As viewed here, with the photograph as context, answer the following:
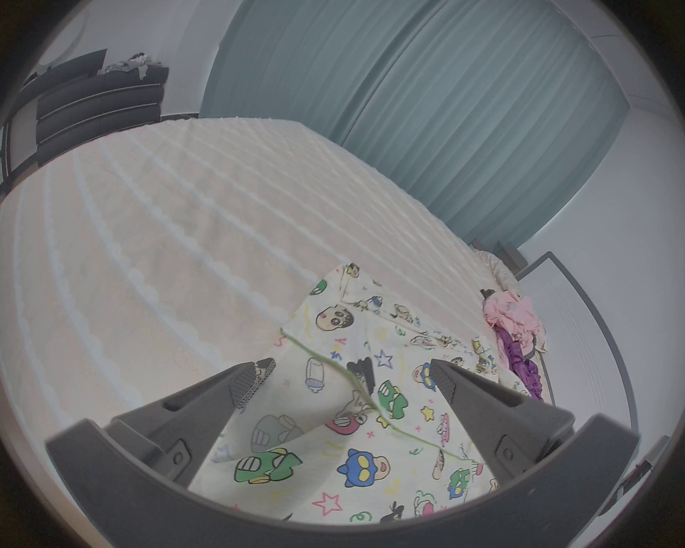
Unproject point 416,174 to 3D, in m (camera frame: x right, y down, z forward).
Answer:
(0.545, -0.717, 1.188)

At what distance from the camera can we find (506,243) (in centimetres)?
133.2

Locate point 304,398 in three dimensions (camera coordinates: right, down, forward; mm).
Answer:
(-34, 117, 152)

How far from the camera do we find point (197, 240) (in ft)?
0.636

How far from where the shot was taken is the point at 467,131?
895 millimetres

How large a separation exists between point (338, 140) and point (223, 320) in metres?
1.450

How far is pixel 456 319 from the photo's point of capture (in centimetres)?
39.7

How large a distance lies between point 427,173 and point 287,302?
54.75 inches

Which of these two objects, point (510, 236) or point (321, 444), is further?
point (510, 236)

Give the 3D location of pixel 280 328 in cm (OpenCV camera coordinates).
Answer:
(-6.4, 5.9, 18.9)

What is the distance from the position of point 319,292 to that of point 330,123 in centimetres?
141.2

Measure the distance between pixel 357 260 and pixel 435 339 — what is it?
0.205 m

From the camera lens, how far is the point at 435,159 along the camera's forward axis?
1085mm

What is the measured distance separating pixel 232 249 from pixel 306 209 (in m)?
0.185

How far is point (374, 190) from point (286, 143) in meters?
0.377

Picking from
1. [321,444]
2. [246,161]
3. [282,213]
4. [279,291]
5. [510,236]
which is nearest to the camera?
[321,444]

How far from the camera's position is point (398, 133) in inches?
41.39

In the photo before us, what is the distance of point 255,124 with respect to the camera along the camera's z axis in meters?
0.583

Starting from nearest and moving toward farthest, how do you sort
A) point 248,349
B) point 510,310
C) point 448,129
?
point 248,349 → point 510,310 → point 448,129

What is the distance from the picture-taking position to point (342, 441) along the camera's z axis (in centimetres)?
12.9

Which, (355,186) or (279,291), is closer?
(279,291)

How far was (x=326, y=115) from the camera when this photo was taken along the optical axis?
1.083 m

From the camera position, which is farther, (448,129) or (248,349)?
(448,129)
